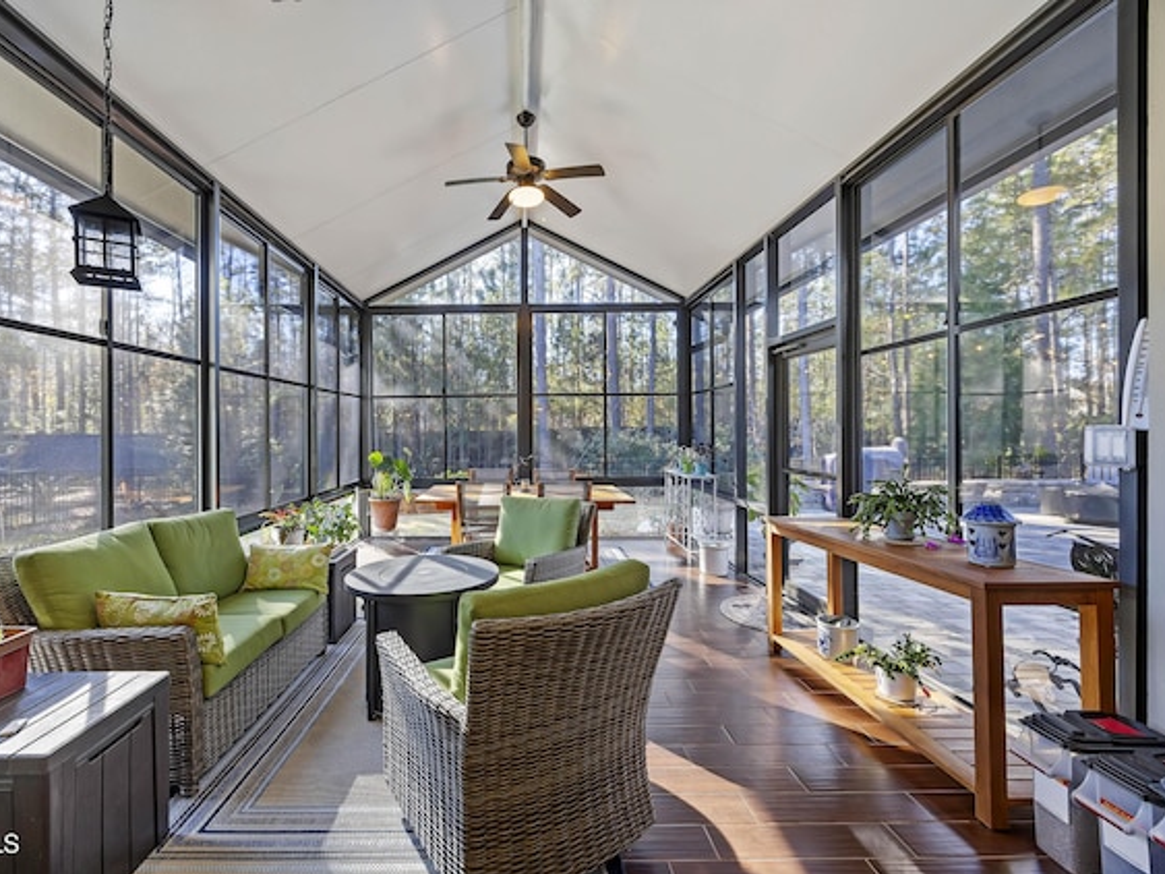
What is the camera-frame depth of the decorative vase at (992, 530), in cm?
232.6
